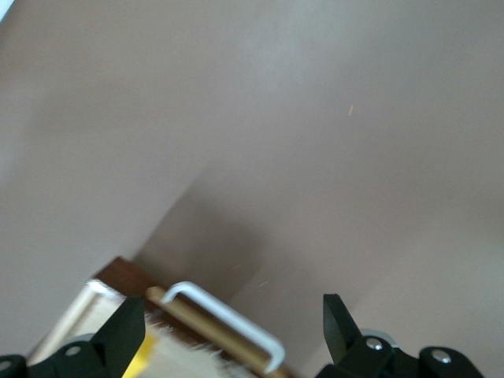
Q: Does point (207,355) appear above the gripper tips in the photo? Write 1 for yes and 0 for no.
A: 0
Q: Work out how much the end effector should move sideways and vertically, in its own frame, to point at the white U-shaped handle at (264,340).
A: right by 2.6 cm, down by 15.2 cm
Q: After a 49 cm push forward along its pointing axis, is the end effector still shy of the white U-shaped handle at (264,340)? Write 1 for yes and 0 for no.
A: 0
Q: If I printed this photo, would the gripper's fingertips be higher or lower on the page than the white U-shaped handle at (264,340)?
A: higher
